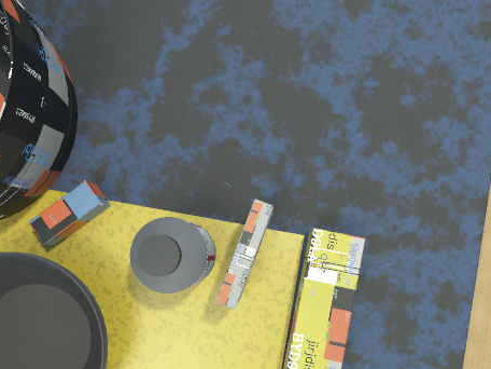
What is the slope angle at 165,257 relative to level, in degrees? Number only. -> 0
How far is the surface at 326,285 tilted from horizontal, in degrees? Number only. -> 0
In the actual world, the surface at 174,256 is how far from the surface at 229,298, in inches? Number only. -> 2.3
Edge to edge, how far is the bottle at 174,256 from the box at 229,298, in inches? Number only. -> 0.7
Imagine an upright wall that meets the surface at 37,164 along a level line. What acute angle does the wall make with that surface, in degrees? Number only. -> 3
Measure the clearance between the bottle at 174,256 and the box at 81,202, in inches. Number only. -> 2.1
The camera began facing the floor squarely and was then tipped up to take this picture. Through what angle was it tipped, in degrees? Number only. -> 6
